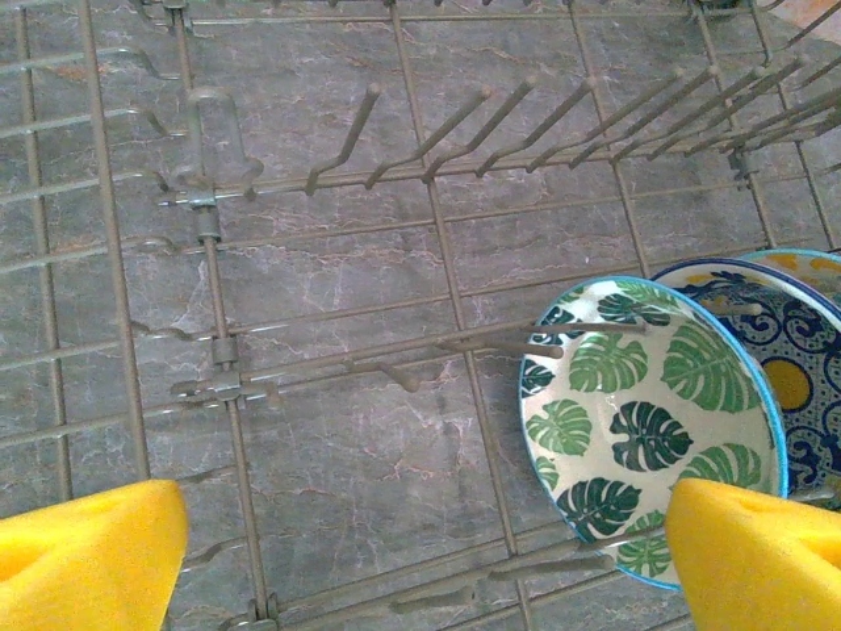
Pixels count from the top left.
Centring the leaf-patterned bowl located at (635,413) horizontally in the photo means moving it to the left.
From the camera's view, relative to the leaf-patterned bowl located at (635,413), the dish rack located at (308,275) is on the left.
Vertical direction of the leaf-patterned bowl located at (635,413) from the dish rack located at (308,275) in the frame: down
